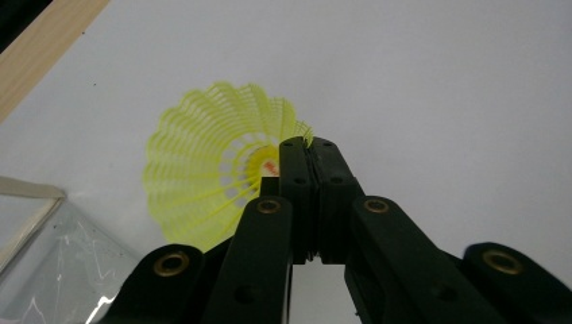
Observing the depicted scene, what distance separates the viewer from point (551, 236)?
0.497ft

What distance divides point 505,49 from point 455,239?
0.133 metres

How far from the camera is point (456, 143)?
175 millimetres

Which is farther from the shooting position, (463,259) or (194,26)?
(194,26)

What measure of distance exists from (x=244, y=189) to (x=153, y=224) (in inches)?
2.51

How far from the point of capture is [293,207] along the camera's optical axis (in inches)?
3.31

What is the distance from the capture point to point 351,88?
197 mm

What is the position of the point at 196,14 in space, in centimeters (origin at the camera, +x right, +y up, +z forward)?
(-7.4, 12.1, 23.9)

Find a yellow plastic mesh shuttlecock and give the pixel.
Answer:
[220, 165]

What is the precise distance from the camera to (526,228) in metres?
0.154

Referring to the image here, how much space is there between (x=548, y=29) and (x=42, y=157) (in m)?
0.361

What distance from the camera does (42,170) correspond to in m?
0.206

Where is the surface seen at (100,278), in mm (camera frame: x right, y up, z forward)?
(-110, -69, 173)

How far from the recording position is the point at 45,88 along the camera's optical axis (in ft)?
0.764

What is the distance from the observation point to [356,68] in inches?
7.95

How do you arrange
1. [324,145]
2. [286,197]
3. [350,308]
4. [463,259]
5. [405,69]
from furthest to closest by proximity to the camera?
[405,69]
[350,308]
[324,145]
[286,197]
[463,259]

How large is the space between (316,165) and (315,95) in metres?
0.110

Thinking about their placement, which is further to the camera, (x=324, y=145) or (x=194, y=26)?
(x=194, y=26)
